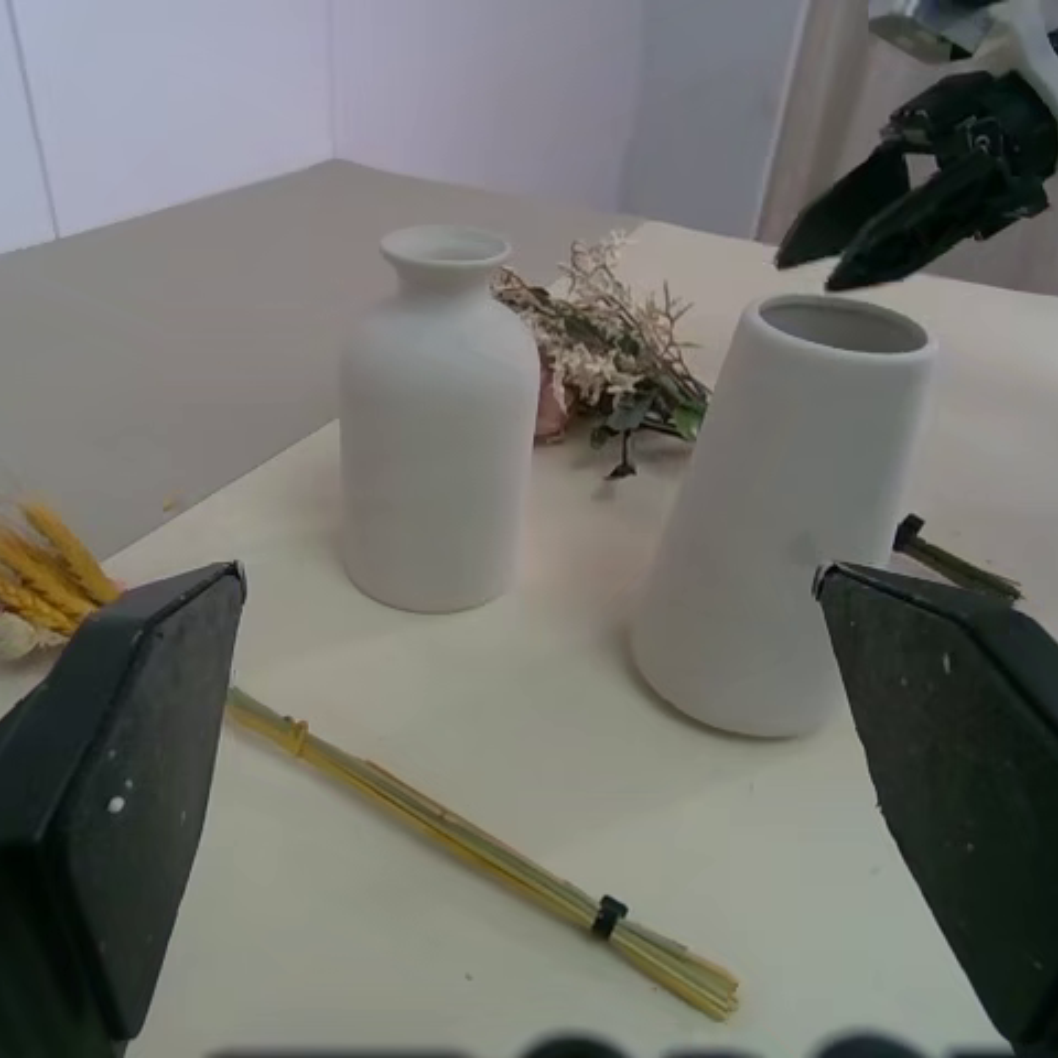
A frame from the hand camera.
Set the gripper width for the bottle vase: how wide is it (inches)?
Answer:
~2.8 in.
What's the overall length of the bottle vase (inches)?
Answer:
~5.7 in.
Depth reading at the bottle vase (inches)?
Answer:
~11.7 in.
What distance is the slim bouquet from the camera at (inches)?
Answer:
~10.9 in.
